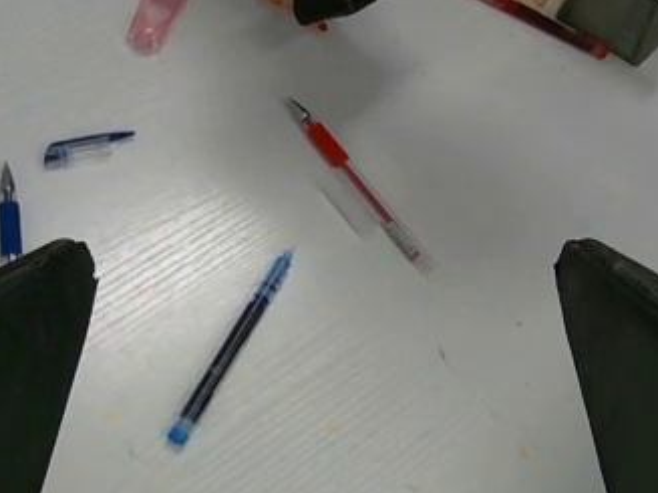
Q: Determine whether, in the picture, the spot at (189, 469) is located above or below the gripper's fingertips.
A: Below
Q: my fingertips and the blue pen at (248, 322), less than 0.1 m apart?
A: No
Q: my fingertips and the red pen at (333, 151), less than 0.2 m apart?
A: No
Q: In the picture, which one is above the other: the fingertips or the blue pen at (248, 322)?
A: The fingertips
